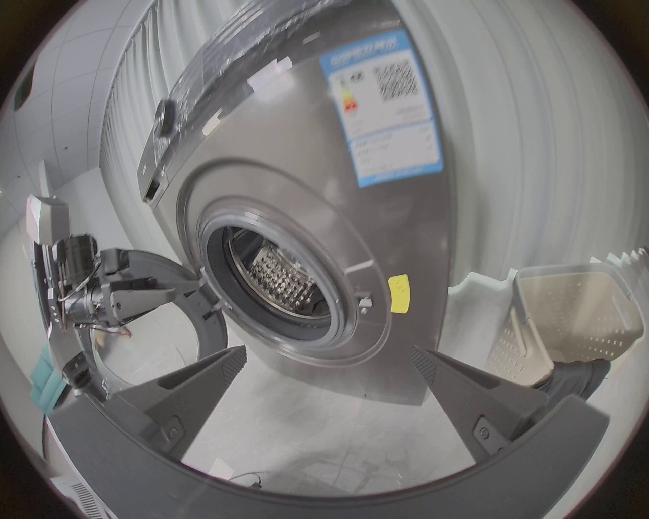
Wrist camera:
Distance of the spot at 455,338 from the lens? 51.5 centimeters.
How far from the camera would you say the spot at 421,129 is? 9.6 centimeters.
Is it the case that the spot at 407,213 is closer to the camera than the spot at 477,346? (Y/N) Y.
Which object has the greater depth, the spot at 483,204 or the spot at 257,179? The spot at 483,204.
